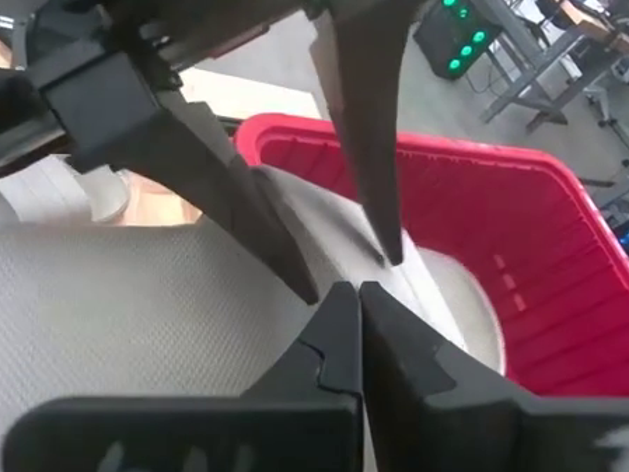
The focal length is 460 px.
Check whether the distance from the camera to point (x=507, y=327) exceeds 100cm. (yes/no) no
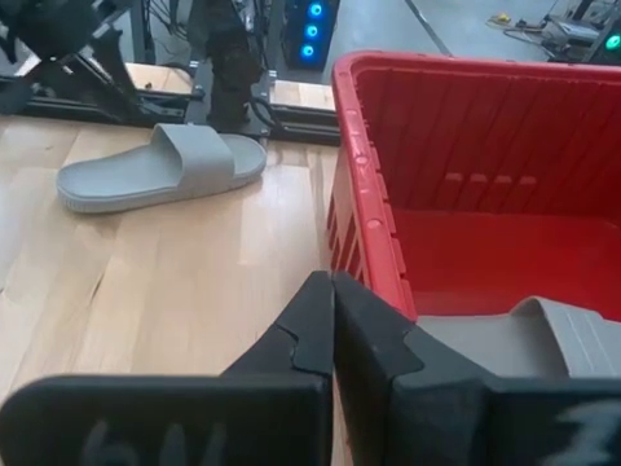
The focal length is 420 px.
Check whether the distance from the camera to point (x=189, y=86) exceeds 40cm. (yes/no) yes
